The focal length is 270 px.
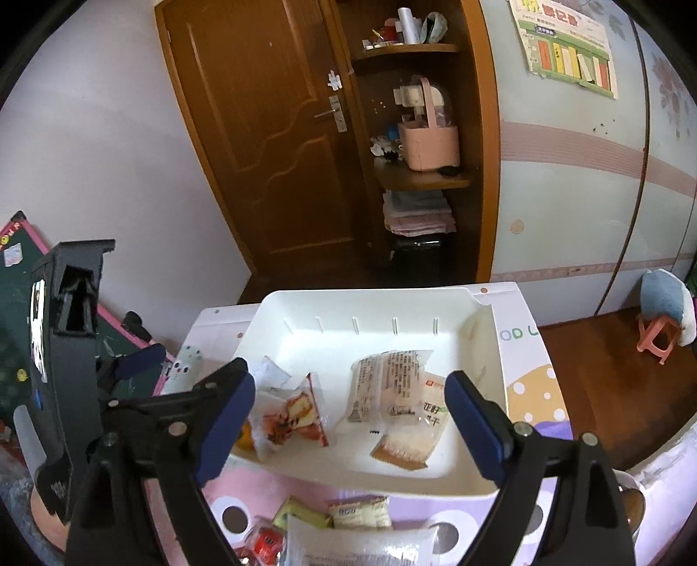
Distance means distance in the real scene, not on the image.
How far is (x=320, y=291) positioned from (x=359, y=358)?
111 millimetres

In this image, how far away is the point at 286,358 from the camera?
0.405 m

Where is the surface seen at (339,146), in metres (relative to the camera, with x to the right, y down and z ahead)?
(-0.051, -0.747, 1.147)

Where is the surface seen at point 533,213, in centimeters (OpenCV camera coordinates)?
(58.7, -27.5, 66.9)

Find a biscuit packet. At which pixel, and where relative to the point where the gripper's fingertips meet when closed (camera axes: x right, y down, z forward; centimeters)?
(414, 436), offset (7.2, 11.6, 13.7)

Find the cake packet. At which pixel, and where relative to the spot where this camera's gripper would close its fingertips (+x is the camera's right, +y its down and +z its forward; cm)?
(288, 414), offset (-6.9, 9.0, 14.2)

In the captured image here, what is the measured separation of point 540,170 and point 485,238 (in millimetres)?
291

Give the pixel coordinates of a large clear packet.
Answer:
(362, 549)

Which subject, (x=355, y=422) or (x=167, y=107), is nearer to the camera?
(x=355, y=422)

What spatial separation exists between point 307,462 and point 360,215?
1316 mm

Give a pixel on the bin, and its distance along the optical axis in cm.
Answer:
[370, 296], 35.5 cm

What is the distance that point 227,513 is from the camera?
0.233 meters

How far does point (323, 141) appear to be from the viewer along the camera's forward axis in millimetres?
1132

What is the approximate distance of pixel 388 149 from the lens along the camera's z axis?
953mm

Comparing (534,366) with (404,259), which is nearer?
(534,366)

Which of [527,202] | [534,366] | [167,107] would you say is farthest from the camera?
[167,107]

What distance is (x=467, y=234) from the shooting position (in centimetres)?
85.1

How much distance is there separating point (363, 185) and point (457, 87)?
78.6 centimetres

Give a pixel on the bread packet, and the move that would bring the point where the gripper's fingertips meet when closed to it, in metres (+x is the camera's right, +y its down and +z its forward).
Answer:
(388,379), offset (0.043, 0.054, 0.165)

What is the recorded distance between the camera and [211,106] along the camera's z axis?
0.964 metres

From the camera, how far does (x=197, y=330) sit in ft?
1.654

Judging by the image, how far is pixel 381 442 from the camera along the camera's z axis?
27.6 centimetres
